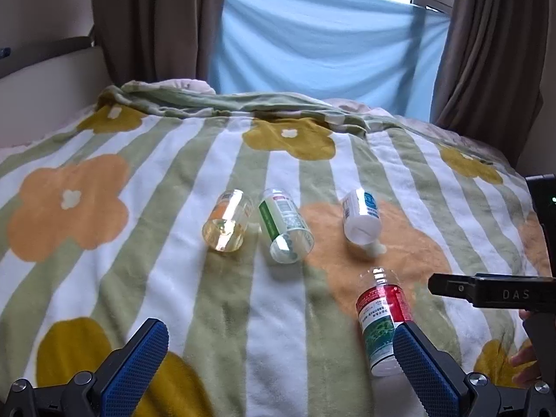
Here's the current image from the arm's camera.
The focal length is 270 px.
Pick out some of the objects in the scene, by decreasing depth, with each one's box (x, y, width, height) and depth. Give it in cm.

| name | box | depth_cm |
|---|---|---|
| white bottle | [342, 188, 40, 59] | 40.5 |
| clear yellow bottle | [202, 189, 51, 63] | 37.3 |
| white bottle | [258, 188, 56, 76] | 35.6 |

